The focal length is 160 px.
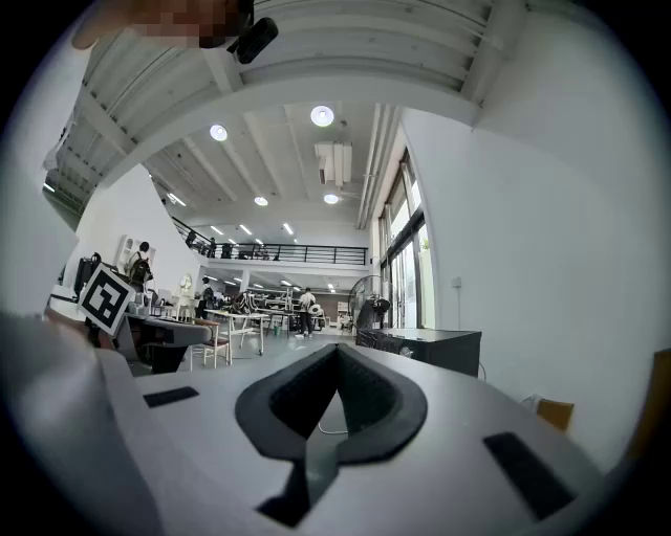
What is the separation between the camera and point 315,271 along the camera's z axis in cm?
634.8

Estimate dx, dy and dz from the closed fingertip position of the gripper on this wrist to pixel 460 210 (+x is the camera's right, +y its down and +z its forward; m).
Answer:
(1.117, -0.567, 1.069)

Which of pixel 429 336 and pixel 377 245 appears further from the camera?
pixel 377 245

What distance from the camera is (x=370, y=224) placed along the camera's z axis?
6109 mm

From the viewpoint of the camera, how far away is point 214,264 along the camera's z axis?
605.1 centimetres

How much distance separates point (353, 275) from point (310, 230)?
2.726 metres

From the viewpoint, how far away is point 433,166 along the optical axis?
1.552m

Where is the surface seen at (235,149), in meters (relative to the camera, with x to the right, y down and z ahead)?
(-3.532, -4.098, 4.132)

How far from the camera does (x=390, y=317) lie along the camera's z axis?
399.6cm

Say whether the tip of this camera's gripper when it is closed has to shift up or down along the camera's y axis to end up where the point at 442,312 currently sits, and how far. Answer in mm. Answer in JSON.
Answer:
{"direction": "down", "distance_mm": 402}

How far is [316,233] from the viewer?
268.86 inches

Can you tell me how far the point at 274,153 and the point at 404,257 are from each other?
533.9 centimetres

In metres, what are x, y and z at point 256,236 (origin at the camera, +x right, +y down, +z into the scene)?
(-3.669, -1.427, 6.606)

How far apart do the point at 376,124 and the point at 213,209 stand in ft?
26.142

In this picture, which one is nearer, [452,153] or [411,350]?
[411,350]

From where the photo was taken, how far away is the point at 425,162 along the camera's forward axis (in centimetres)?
173.0

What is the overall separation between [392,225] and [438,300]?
3.356m

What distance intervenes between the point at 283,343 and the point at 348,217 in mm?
5618

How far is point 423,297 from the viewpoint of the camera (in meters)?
2.408

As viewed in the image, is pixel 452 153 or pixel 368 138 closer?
pixel 452 153

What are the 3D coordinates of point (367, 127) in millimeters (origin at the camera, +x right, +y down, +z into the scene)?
(813, -3870, 3468)

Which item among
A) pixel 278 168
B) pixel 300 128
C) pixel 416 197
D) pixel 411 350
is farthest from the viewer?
pixel 278 168

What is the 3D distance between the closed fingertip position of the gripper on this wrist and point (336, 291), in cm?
732.2

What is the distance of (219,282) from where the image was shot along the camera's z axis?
6.373 m

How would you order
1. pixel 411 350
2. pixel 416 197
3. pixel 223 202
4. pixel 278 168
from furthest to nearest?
pixel 223 202 > pixel 278 168 > pixel 416 197 > pixel 411 350

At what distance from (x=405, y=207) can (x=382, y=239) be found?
2.133 meters

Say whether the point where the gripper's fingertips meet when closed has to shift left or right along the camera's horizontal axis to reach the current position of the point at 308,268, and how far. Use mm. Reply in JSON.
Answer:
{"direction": "left", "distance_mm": 1177}
